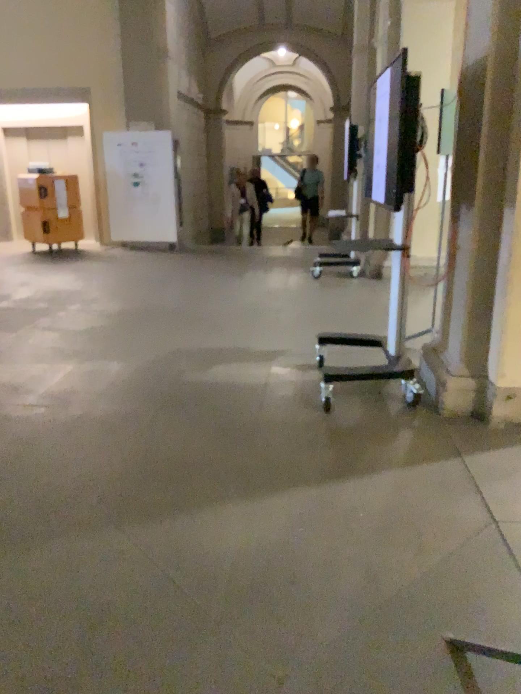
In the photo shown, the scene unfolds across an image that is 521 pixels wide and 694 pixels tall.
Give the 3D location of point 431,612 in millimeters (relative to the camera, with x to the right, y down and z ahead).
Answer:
(535, 850, 1813)

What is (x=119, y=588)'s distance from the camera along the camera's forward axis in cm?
193

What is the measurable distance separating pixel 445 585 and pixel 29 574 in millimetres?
1402

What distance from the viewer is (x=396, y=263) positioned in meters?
3.49

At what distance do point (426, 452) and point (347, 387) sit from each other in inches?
34.7

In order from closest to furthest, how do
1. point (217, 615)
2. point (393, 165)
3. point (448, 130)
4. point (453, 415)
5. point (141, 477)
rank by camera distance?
point (217, 615)
point (141, 477)
point (393, 165)
point (453, 415)
point (448, 130)

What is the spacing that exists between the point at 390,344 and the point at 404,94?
1.46 metres

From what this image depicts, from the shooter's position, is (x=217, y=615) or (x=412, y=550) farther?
(x=412, y=550)

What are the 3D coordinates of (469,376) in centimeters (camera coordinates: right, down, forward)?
(115, 21, 320)

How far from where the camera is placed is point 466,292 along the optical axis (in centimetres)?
318

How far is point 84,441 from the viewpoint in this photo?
2986 mm

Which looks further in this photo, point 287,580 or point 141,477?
point 141,477

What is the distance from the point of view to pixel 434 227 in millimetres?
4082

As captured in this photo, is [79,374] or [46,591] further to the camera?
[79,374]

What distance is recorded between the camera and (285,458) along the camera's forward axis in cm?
281

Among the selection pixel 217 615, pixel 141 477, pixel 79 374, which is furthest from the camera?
pixel 79 374

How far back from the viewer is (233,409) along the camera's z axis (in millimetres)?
3387

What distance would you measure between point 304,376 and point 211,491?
1.51m

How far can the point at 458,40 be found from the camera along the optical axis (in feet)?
10.5

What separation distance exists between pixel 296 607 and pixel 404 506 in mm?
742

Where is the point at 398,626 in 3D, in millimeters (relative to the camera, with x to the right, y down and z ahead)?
(421, 866, 1760)

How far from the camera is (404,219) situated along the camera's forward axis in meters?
3.33

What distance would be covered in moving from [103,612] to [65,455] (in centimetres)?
116
